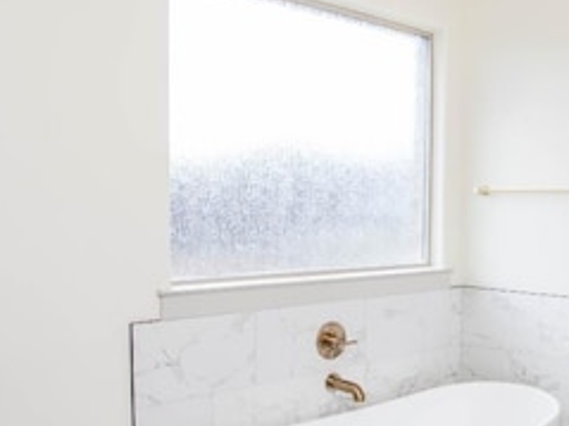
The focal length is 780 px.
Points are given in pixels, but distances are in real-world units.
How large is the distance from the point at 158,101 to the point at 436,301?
1.63 m

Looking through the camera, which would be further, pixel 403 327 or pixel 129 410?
pixel 403 327

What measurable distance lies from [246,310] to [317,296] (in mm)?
347

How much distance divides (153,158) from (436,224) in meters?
1.51

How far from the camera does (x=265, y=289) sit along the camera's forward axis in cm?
309

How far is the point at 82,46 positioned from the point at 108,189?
45 centimetres

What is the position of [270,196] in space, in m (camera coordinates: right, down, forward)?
(-0.04, -0.06, 3.26)

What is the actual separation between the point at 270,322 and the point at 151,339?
1.59 feet

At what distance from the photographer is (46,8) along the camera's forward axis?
263 cm

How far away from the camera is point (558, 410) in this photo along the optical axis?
9.85 ft

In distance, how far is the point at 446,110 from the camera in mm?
3787

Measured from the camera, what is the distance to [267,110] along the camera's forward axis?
3263mm

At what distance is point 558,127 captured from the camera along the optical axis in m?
3.42

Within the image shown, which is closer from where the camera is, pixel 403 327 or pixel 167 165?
pixel 167 165

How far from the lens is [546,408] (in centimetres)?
315

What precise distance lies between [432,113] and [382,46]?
41 cm

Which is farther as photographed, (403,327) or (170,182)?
(403,327)

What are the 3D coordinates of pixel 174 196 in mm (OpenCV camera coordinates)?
(-368, -52, 2990)

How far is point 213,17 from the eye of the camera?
10.2 feet

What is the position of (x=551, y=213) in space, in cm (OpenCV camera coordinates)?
(121, -1, 343)

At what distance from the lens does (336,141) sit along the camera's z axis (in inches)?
137
